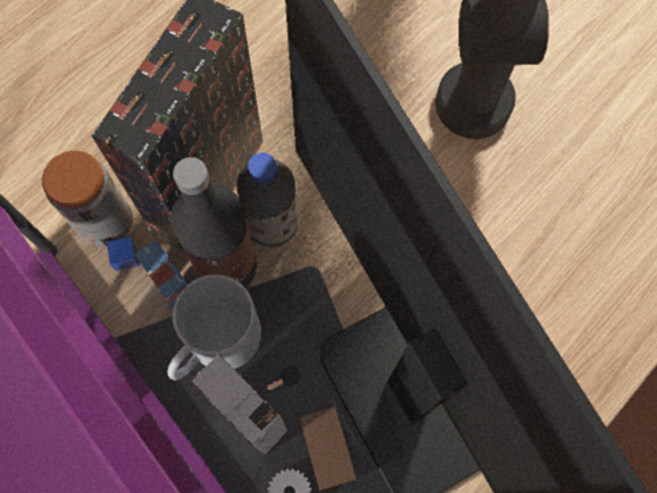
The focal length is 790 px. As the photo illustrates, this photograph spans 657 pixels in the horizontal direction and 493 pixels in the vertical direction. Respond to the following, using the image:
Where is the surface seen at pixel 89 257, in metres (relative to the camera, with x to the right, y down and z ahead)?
(-0.303, 0.014, 1.003)

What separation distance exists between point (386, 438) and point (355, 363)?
0.305ft

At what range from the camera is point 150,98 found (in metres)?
0.74

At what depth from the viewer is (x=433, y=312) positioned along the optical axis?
0.67 m

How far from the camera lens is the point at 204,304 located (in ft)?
3.18

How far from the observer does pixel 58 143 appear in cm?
105.0

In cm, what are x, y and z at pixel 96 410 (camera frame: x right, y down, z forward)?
(-17.4, 12.3, 59.8)

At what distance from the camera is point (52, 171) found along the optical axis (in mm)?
877

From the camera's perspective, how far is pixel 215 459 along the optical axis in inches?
36.61

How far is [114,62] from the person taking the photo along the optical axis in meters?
1.09

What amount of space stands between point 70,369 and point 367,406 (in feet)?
1.39

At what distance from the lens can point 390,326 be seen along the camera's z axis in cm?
96.9

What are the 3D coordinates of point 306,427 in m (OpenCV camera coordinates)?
(-0.025, 0.206, 0.907)

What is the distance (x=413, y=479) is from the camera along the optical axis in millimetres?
916
